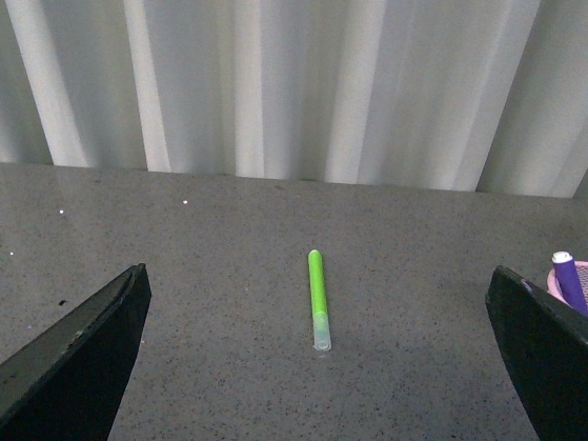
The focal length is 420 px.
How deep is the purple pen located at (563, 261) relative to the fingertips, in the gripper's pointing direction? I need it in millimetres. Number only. 200
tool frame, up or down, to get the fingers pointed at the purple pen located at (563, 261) down
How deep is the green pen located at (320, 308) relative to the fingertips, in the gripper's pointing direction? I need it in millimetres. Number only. 240
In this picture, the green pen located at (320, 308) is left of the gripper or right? right
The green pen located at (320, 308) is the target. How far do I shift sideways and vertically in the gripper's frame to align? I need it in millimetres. 37 right, 251 down
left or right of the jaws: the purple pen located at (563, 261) right
